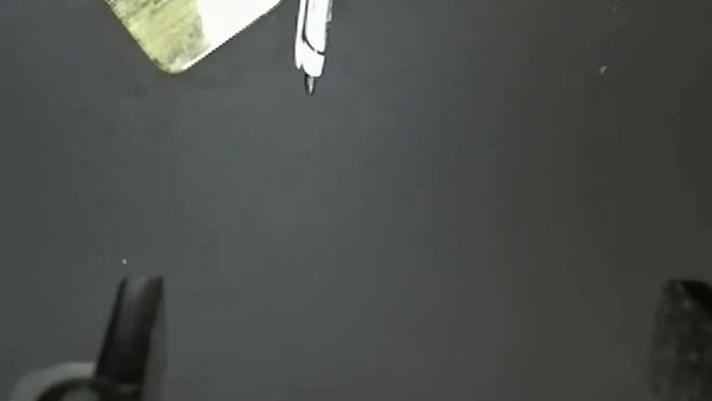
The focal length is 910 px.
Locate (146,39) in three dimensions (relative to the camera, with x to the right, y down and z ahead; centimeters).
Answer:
(-9.7, -7.5, 41.4)

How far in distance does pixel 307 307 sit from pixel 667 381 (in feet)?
1.123

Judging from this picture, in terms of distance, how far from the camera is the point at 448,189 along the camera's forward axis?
0.476 metres

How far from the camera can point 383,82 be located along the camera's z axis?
17.60 inches

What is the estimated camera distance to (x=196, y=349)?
49.8cm

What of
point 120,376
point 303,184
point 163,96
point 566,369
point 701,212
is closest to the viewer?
point 120,376

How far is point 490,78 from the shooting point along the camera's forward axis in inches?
17.85

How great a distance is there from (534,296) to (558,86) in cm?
11.9

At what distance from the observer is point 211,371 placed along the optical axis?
0.506m

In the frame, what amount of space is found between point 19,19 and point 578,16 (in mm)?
263

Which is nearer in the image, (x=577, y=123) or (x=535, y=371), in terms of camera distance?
(x=577, y=123)

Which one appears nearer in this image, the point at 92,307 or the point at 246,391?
the point at 92,307

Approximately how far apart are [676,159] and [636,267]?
0.208ft

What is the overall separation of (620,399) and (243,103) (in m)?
0.284

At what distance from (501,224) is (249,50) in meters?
0.162

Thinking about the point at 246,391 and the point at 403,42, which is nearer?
the point at 403,42

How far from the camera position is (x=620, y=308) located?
20.54 inches

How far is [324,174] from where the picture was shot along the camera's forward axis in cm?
46.3

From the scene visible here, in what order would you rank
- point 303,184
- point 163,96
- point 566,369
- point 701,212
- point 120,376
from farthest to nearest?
point 566,369 > point 701,212 > point 303,184 > point 163,96 > point 120,376

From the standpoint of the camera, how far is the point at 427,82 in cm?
45.0

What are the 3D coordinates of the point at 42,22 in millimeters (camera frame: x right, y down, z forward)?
(-146, -83, 412)

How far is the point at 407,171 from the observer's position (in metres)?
0.469

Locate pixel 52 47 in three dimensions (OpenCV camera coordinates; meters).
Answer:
(-0.143, -0.072, 0.417)
